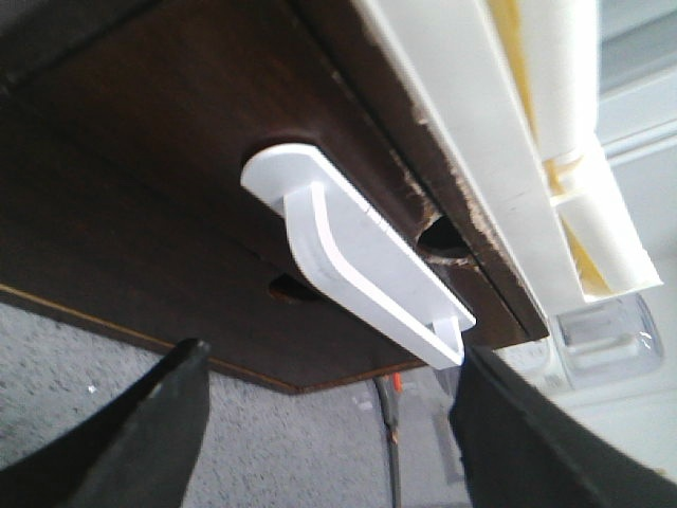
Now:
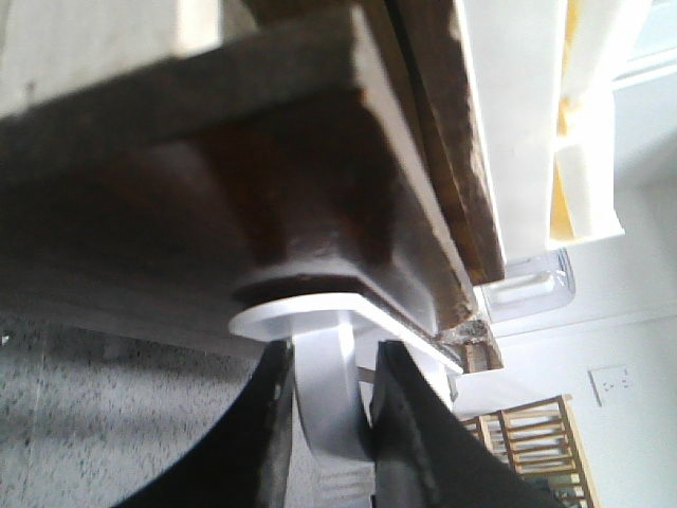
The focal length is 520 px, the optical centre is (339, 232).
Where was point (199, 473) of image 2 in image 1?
on the gripper
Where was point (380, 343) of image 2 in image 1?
moved
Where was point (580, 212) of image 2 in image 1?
[610, 265]
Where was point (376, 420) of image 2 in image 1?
on the gripper
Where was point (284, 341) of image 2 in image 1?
moved
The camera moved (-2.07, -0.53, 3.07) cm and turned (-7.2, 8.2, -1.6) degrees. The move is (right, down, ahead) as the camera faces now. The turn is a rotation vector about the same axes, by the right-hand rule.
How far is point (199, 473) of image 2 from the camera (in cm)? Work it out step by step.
In image 1: it moves with the camera, so can't triangulate
Estimated depth ≈ 6.7 cm
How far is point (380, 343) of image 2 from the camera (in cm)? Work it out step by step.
In image 1: it moved, so can't triangulate
Estimated depth ≈ 11.4 cm
